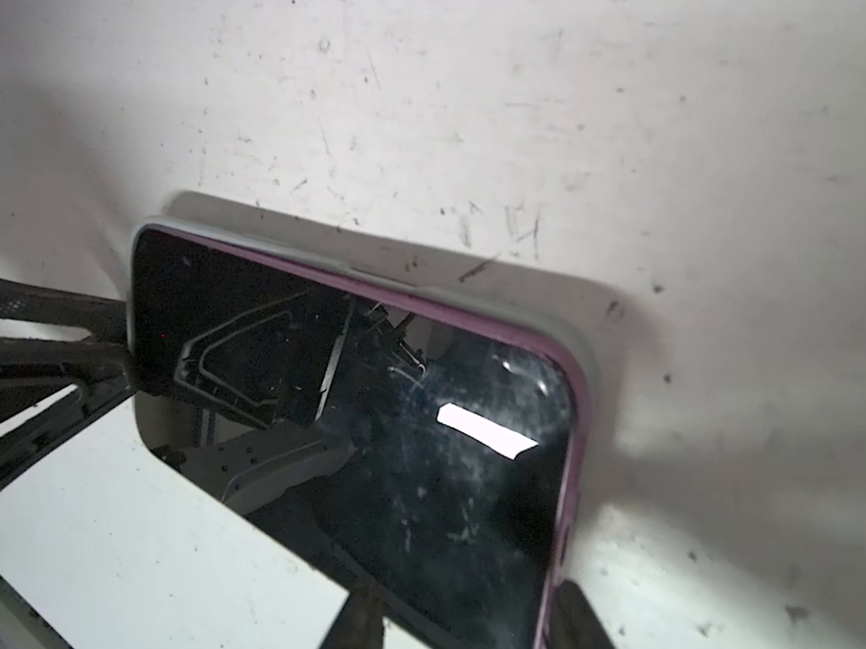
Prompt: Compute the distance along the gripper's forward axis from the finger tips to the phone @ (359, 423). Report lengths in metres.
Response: about 0.044 m

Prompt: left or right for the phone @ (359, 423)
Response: left

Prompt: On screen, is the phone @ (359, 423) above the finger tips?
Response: yes

